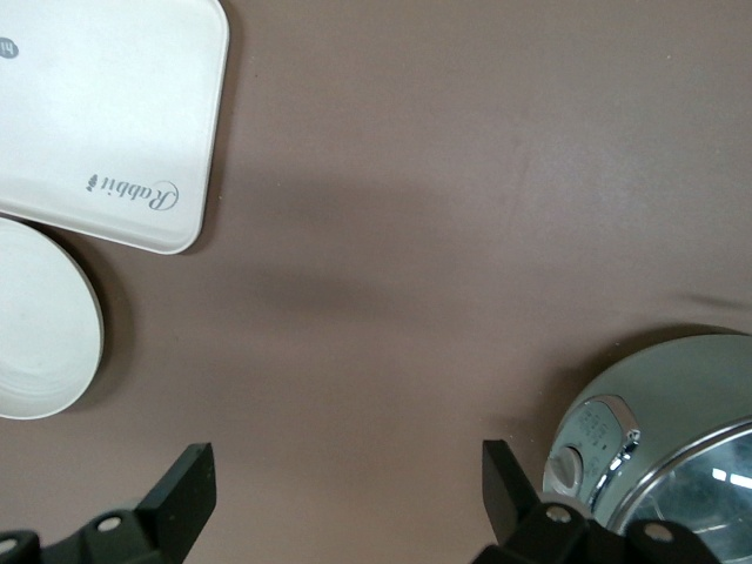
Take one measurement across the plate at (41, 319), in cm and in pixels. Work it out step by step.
Real size ~ 16.9 cm
Edges: (52, 241), (52, 414)
Size in pixels = 414 - 241 = 173 px
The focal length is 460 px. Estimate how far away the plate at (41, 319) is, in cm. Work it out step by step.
Depth = focal length * real size / size in pixels = 460 * 16.9 / 173 = 44.9 cm
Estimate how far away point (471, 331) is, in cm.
39.5
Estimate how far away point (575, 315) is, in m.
0.380
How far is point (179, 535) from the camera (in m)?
0.122
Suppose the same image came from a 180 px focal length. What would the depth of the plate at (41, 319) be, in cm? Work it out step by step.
Depth = focal length * real size / size in pixels = 180 * 16.9 / 173 = 17.6 cm
